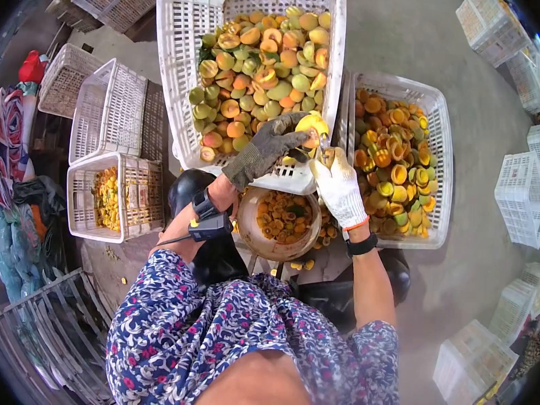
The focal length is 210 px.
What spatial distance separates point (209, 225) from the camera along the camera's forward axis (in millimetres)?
309

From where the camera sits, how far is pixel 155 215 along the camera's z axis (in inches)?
35.34

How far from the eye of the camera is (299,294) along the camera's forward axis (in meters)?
0.483

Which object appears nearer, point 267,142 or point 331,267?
point 267,142

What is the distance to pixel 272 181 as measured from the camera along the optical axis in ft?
1.631

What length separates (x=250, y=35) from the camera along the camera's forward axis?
38.0 centimetres

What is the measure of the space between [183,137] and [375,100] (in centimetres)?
59.9

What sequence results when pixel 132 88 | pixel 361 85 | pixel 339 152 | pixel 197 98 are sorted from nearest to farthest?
pixel 339 152 → pixel 197 98 → pixel 361 85 → pixel 132 88

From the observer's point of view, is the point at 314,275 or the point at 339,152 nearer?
the point at 339,152

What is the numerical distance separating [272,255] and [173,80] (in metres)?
0.573

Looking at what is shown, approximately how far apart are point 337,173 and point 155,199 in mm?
890

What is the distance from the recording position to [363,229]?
0.319 meters

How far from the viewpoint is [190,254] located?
367 mm

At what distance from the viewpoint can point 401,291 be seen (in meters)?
0.343

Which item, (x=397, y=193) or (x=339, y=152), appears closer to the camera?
(x=339, y=152)

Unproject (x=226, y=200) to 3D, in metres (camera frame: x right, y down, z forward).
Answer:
(-0.075, -0.004, 0.352)

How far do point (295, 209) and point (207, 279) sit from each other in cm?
46.9

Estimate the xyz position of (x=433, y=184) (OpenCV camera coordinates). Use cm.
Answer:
(56.2, -6.1, 54.7)

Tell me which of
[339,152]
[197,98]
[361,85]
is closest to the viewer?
[339,152]

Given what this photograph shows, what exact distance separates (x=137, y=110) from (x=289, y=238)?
3.549 ft

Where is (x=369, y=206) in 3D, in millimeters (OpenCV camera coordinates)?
(312, 12, 599)

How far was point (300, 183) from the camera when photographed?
516 mm

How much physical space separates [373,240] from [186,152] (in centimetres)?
49.2
